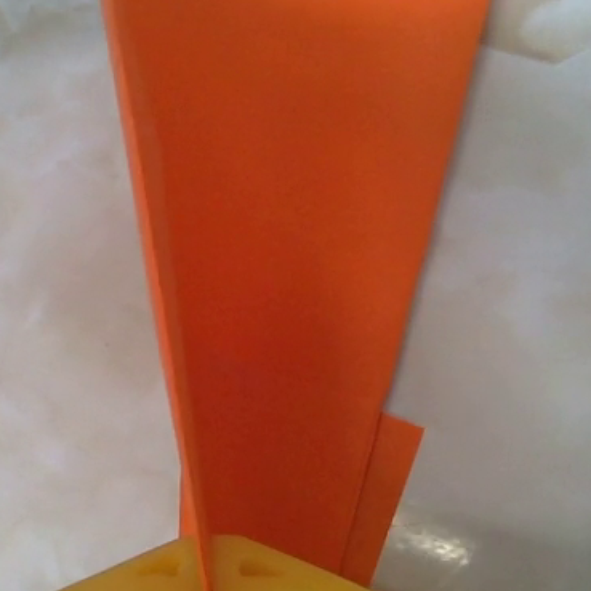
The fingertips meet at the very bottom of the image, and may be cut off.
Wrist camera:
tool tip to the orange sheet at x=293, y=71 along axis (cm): 7.0
